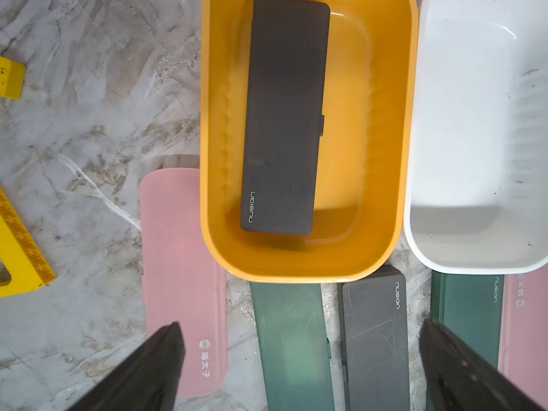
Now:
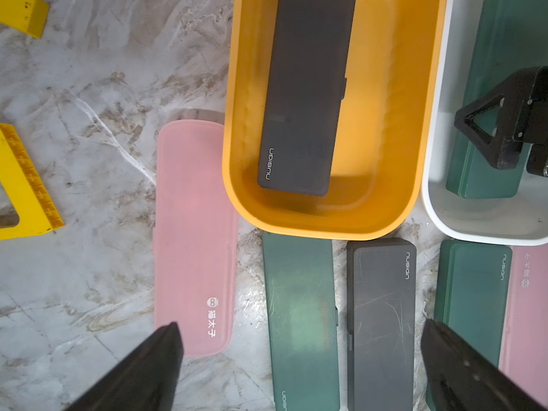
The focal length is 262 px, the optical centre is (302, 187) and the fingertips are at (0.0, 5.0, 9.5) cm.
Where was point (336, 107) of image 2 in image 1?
[315, 144]
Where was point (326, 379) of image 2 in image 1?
[322, 408]
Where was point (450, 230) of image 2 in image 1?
[435, 265]
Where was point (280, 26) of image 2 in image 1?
[252, 70]
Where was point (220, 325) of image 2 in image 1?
[214, 365]
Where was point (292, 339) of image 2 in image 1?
[286, 374]
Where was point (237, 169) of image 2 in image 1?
[219, 214]
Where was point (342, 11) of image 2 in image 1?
[315, 46]
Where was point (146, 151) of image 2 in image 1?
[131, 200]
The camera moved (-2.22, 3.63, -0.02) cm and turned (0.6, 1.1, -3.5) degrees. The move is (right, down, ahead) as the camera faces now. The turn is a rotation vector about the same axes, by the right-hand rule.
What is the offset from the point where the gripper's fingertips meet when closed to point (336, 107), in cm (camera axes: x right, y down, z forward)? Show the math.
Match in image 1: (315, 144)
Lens distortion: small
Corrected for the turn = (315, 144) rotated by (-0.6, -1.1, 3.5) degrees = (312, 148)
Parallax in y = 148 - 107 = 41 px
Pixels from centre = 148 - 187 = -39 px
Depth = (focal length · move down - pixels from centre · move ahead) / parallax = (262 · 3.63 - (-39) · (-0.02)) / 41 = (951.06 - 0.78) / 41 = 950.28 / 41 = 23.2 cm
Right of the camera ≈ 3.1 cm
Down from the camera ≈ -6.7 cm
Offset = (right, down, depth) - fingertips = (3.1, -6.7, 23.2) - (0.0, 5.0, 9.5) = (3.1, -11.7, 13.7) cm
Would the fingertips close on that exact spot? no
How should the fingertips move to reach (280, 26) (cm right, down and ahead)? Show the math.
Match in image 1: (252, 70)
Lens distortion: small
Corrected for the turn = (252, 70) rotated by (-0.6, -1.1, 3.5) degrees = (254, 70)
Parallax in y = 70 - 26 = 44 px
Pixels from centre = 70 - 187 = -117 px
Depth = (focal length · move down - pixels from centre · move ahead) / parallax = (262 · 3.63 - (-117) · (-0.02)) / 44 = (951.06 - 2.34) / 44 = 948.72 / 44 = 21.6 cm
Right of the camera ≈ -1.8 cm
Down from the camera ≈ -12.5 cm
Offset = (right, down, depth) - fingertips = (-1.8, -12.5, 21.6) - (0.0, 5.0, 9.5) = (-1.8, -17.5, 12.1) cm
Would the fingertips close on that exact spot? no
